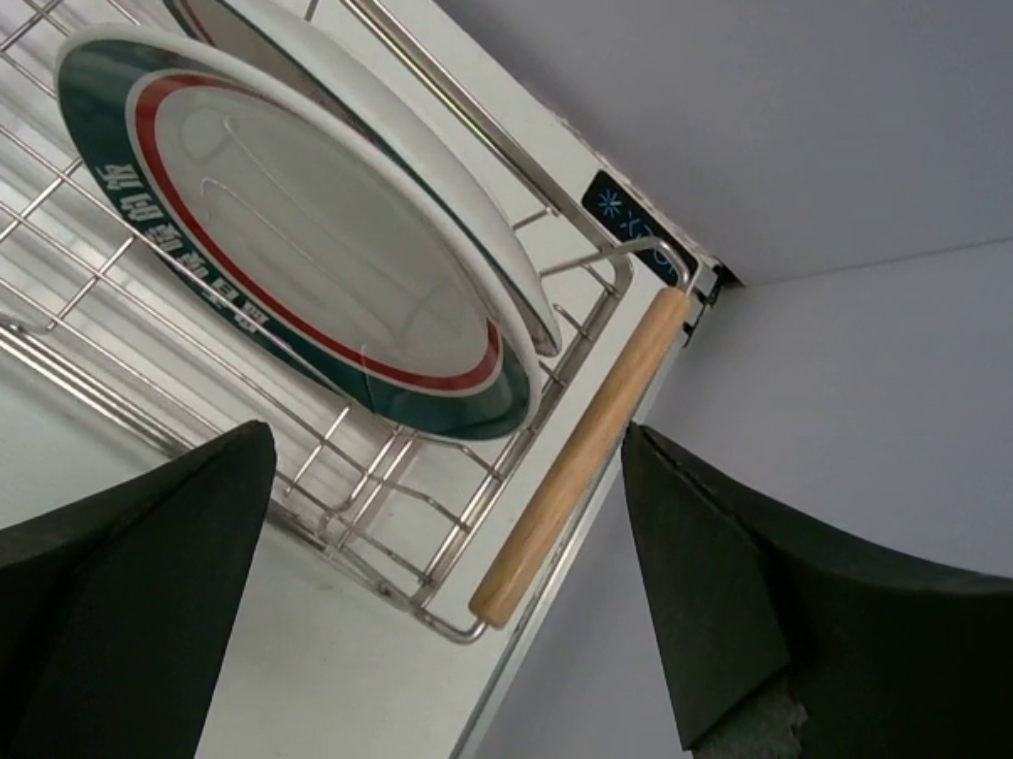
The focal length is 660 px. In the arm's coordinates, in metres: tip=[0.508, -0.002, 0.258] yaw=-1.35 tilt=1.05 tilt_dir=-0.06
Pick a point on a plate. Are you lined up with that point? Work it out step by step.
Plate: at (259, 194)
Spot straight below the gripper: (276, 430)
Offset right in the picture ≈ -0.029 m
Offset up in the picture ≈ 0.090 m
Picture right, in the arm's axes = (cos(yaw), sin(yaw)) = (cos(-1.35), sin(-1.35)) = (0.219, -0.976)
Picture up, in the arm's axes = (-sin(yaw), cos(yaw)) = (0.976, 0.219)
Move = offset right × picture right + offset up × picture up = -0.029 × (0.219, -0.976) + 0.090 × (0.976, 0.219) = (0.081, 0.048) m
Goal = tip + move = (0.508, -0.002) + (0.081, 0.048) = (0.589, 0.046) m
Distance to move = √(0.081² + 0.048²) = 0.094 m
Lined up (within 0.02 m)? 0.094 ≥ 0.02, so no
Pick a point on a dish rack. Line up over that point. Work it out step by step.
Dish rack: at (42, 270)
Spot straight below the gripper: (276, 430)
Offset right in the picture ≈ -0.113 m
Offset up in the picture ≈ 0.073 m
Picture right, in the arm's axes = (cos(yaw), sin(yaw)) = (cos(-1.35), sin(-1.35)) = (0.219, -0.976)
Picture up, in the arm's axes = (-sin(yaw), cos(yaw)) = (0.976, 0.219)
Move = offset right × picture right + offset up × picture up = -0.113 × (0.219, -0.976) + 0.073 × (0.976, 0.219) = (0.047, 0.126) m
Goal = tip + move = (0.508, -0.002) + (0.047, 0.126) = (0.555, 0.124) m
Distance to move = √(0.047² + 0.126²) = 0.134 m
Already lined up (within 0.02 m)? 0.134 ≥ 0.02, so no
